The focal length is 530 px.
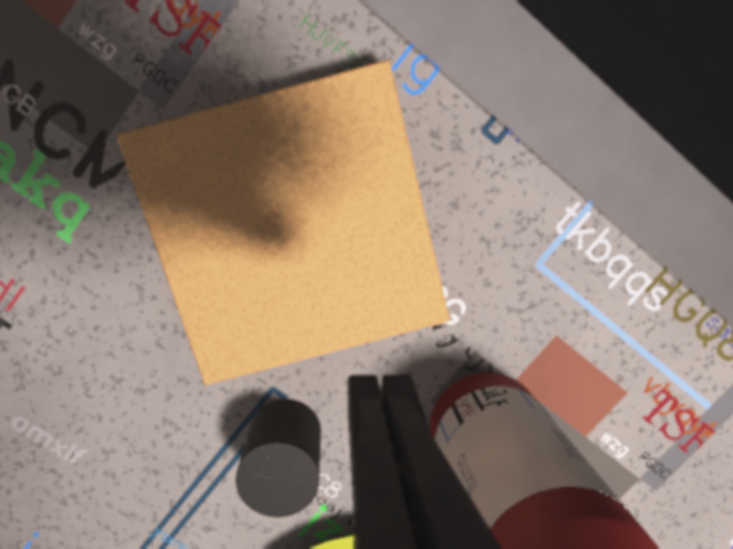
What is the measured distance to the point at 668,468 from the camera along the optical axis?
0.868 feet

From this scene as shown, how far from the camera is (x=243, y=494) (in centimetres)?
21.0

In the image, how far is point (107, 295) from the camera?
22.8cm

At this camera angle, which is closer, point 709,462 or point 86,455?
point 86,455

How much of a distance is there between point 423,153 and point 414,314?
0.068 metres

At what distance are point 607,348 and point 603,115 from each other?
2.808 ft

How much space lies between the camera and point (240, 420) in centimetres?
24.5

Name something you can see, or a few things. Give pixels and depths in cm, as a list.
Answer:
- bottle (527,470): 17.4 cm
- box (289,223): 20.6 cm
- cylinder (280,459): 20.8 cm

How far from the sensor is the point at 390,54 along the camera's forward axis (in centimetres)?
21.4

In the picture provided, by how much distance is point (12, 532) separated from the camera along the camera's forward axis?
25.1 cm

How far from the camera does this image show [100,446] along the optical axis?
0.244m

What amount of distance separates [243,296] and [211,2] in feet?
0.379

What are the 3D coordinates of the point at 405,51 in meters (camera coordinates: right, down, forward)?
(0.015, -0.090, 0.214)

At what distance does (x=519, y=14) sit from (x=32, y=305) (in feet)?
3.064

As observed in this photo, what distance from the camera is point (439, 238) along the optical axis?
232mm

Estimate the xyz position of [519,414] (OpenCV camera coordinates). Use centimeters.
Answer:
(5.9, 5.4, 20.9)

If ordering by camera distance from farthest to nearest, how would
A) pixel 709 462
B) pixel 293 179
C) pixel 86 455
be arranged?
pixel 709 462 > pixel 86 455 > pixel 293 179

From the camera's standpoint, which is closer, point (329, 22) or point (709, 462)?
point (329, 22)
